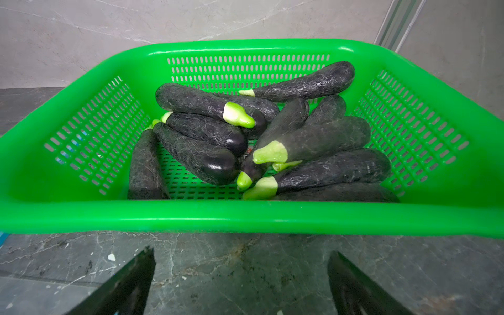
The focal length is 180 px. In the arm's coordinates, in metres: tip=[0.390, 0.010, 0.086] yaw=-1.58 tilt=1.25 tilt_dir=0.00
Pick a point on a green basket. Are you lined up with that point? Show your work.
Green basket: pixel (245, 218)
Spot straight below the gripper: (245, 290)
Error right in the image ≈ 0.002 m
Error up in the image ≈ 0.011 m
Image right, in the arm's axes = (cos(yaw), sin(yaw)) = (cos(-1.58), sin(-1.58)) = (-0.009, -1.000)
Image up, in the arm's axes = (-sin(yaw), cos(yaw)) = (1.000, -0.009)
Move = error right · image right + error up · image up = 0.002 · (-0.009, -1.000) + 0.011 · (1.000, -0.009) = (0.011, -0.002) m
New position = tip + move = (0.390, 0.010) + (0.011, -0.002) = (0.401, 0.008) m
Length of the move = √(0.011² + (-0.002)²) = 0.011 m
Lined up (within 0.02 m)? 0.011 < 0.02, so yes
